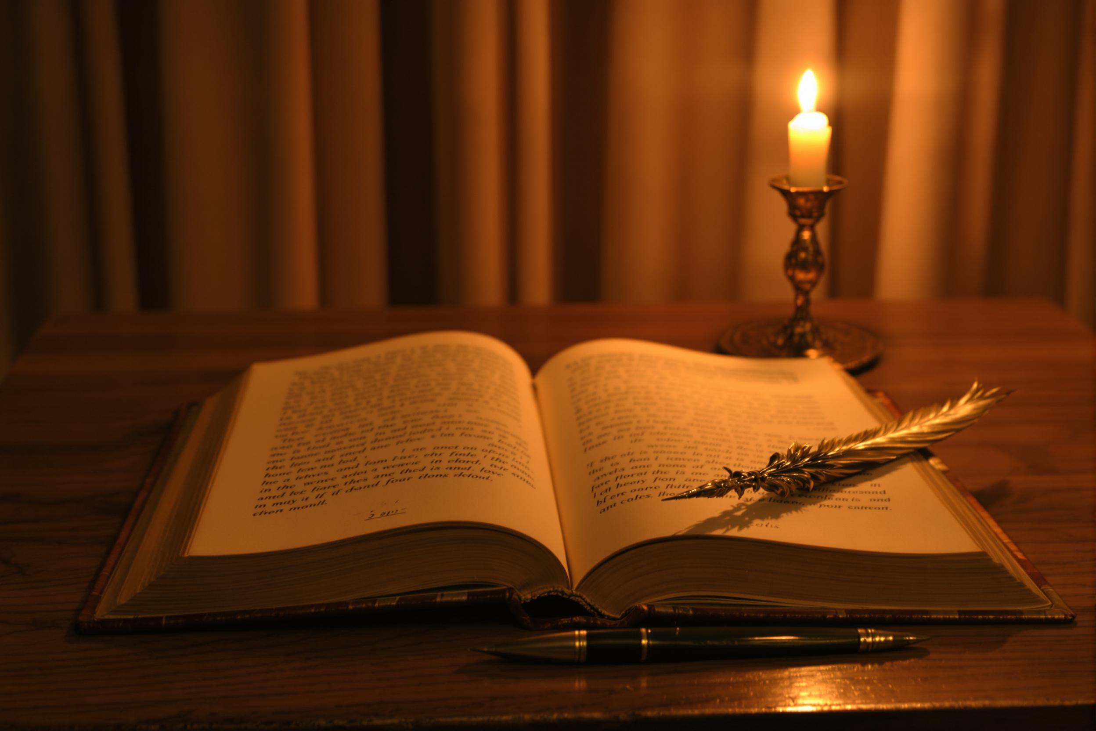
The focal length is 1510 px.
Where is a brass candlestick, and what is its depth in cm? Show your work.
Pixel: (802, 283)
Edge pixels: (805, 189), (805, 355)
Apparent size = 355 - 189 = 166 px
Real size ≈ 7.8 cm
Distance from the camera = focal length * real size / apparent size = 1510 * 7.8 / 166 = 71.0 cm
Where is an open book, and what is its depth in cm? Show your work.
Pixel: (542, 490)
Edge pixels: (160, 477), (1002, 543)
Apparent size = sqrt((1002 - 160)^2 + (543 - 477)^2) = 845 px
Real size ≈ 28.9 cm
Distance from the camera = focal length * real size / apparent size = 1510 * 28.9 / 845 = 51.6 cm
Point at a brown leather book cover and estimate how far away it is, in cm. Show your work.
Pixel: (559, 606)
Edge pixels: (91, 591), (1073, 614)
Apparent size = sqrt((1073 - 91)^2 + (614 - 591)^2) = 982 px
Real size ≈ 30.8 cm
Distance from the camera = focal length * real size / apparent size = 1510 * 30.8 / 982 = 47.4 cm
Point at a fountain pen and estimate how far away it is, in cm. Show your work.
Pixel: (698, 643)
Edge pixels: (478, 650), (925, 637)
Apparent size = sqrt((925 - 478)^2 + (650 - 637)^2) = 447 px
Real size ≈ 13.7 cm
Distance from the camera = focal length * real size / apparent size = 1510 * 13.7 / 447 = 46.3 cm
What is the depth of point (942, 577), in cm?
48.4
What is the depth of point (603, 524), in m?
0.501
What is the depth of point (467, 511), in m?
0.489
